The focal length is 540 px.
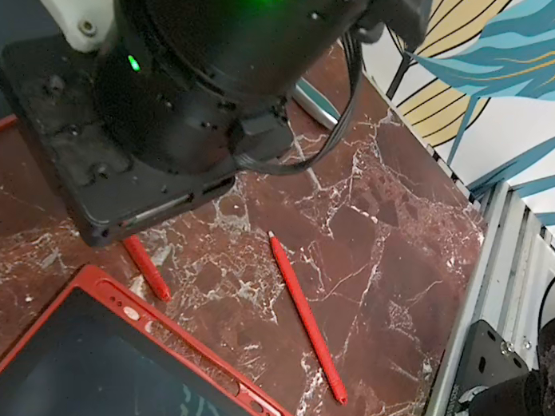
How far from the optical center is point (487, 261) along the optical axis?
0.513 metres

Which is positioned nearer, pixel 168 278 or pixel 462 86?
pixel 168 278

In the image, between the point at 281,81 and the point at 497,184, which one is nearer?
the point at 281,81

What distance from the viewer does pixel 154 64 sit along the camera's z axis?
17.6 cm

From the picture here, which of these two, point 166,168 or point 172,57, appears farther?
point 166,168

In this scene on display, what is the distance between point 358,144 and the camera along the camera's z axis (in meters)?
0.482

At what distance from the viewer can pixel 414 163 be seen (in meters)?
0.522

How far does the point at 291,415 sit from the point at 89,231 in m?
0.166

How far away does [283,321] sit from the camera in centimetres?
34.1

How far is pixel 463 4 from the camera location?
1.798 ft

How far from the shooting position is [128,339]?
278 millimetres

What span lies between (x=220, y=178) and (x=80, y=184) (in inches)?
2.12

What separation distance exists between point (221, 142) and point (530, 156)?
0.485 m

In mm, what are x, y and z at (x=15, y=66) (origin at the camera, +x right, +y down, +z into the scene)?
(-88, -42, 206)

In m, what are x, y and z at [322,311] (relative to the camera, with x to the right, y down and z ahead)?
(0.032, 0.068, 0.364)

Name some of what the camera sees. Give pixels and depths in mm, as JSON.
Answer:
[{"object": "loose red stylus", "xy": [306, 319], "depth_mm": 349}]

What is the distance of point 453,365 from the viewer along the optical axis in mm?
408

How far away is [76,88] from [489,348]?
36.6 centimetres
